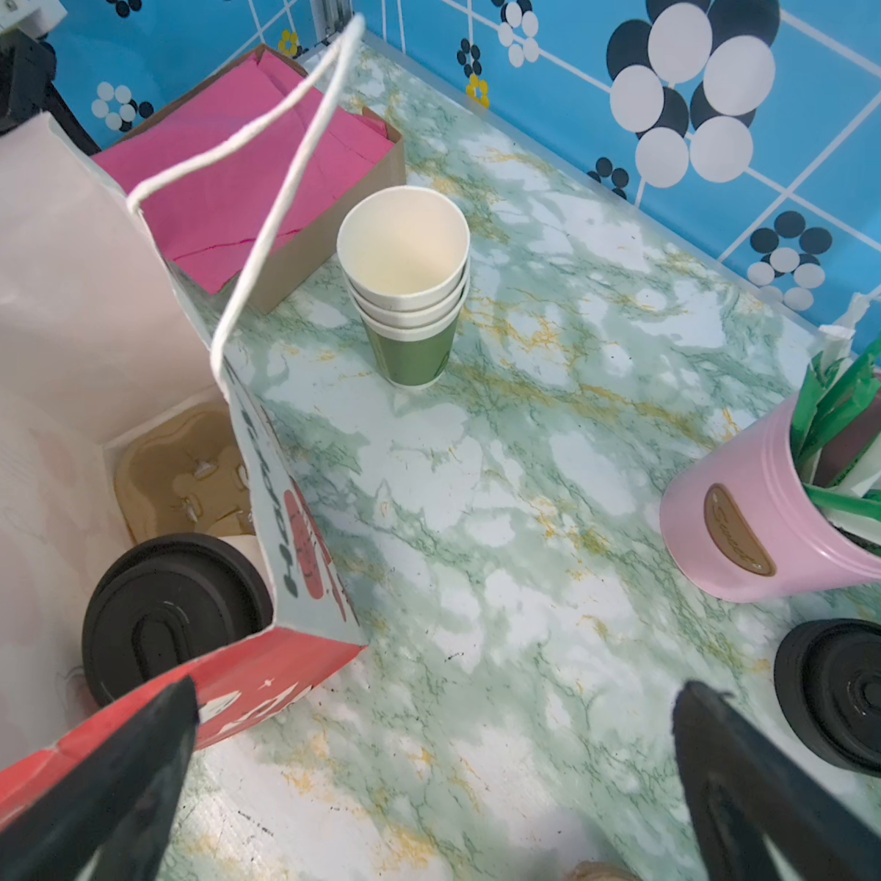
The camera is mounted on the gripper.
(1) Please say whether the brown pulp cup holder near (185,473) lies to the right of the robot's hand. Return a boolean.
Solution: false
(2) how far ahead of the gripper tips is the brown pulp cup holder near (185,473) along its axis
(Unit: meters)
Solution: 0.281
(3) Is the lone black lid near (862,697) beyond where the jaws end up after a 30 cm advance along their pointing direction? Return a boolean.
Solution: false
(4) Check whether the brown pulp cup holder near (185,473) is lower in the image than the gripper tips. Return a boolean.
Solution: false
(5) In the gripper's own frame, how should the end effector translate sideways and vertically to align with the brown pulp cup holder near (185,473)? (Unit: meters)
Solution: left 0.195, down 0.121
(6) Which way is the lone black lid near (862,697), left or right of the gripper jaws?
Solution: right
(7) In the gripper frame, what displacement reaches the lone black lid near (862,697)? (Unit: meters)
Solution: right 0.282, down 0.197, forward 0.151
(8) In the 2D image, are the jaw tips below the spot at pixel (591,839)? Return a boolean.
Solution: false
